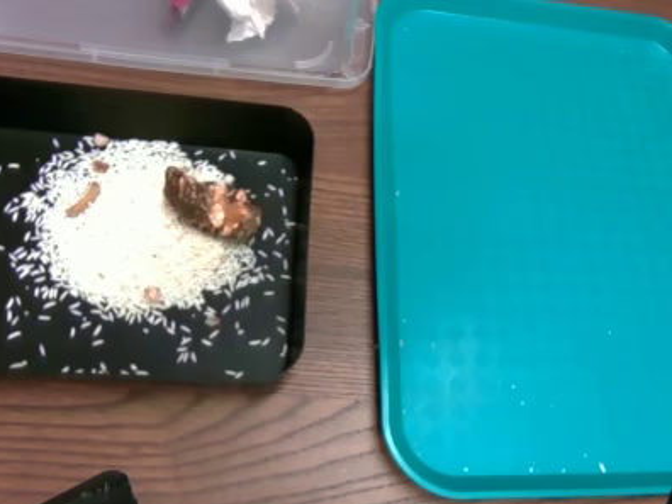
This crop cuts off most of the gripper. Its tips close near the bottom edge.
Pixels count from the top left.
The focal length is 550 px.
How much further along its pointing direction must the tool tip go to reach the level of the brown scrap @ <218, 209> in metres?

Around 0.273 m.

The brown scrap @ <218, 209>, left or right of the fingertips, and how much in metres?

Left: 0.118 m.

